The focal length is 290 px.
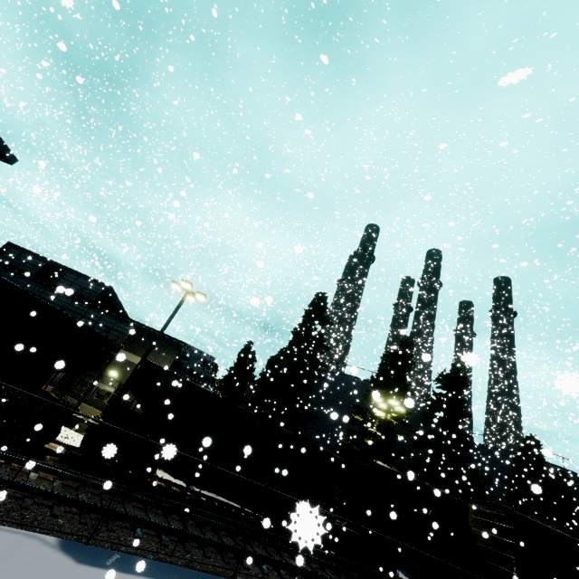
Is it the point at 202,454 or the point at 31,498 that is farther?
the point at 202,454

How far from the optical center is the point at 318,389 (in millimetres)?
31656

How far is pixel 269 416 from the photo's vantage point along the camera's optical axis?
25453 mm

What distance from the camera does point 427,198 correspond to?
4402mm

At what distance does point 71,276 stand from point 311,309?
22782mm

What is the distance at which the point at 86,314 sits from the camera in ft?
72.4

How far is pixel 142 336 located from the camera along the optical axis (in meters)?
21.8

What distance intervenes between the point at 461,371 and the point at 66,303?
3417 centimetres

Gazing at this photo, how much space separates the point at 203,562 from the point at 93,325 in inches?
766

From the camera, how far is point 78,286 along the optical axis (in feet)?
85.8

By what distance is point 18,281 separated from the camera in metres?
22.5

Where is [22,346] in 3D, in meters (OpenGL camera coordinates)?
(-6.23, -1.34, -6.74)

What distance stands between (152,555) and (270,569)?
436 centimetres

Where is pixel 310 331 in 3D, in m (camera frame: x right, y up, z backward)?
(2.22, -4.40, -30.27)

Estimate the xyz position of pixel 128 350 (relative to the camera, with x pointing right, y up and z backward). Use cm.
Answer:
(-1173, -446, -2114)

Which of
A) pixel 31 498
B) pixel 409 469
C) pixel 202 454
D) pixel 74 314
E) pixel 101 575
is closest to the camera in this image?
pixel 101 575

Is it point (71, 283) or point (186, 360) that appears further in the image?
point (71, 283)

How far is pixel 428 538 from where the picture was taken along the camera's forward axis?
14594 mm

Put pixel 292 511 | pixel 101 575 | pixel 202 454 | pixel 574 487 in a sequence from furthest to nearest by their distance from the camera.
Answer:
1. pixel 574 487
2. pixel 292 511
3. pixel 202 454
4. pixel 101 575

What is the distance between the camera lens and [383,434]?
69.7 ft

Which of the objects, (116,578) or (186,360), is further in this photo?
(186,360)

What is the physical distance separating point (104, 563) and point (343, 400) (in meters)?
25.6

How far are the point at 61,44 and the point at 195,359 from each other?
81.1 feet
